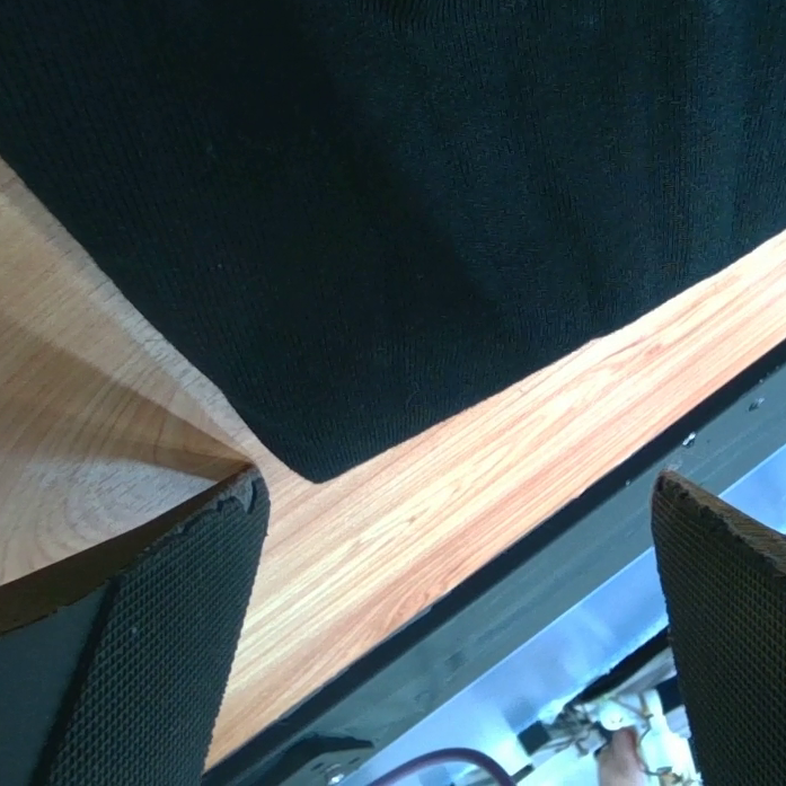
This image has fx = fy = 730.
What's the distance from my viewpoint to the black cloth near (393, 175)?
9.3 cm
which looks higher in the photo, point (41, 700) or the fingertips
The fingertips
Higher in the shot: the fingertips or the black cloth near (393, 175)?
The black cloth near (393, 175)
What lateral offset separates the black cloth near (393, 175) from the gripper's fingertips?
Left 0.7 cm
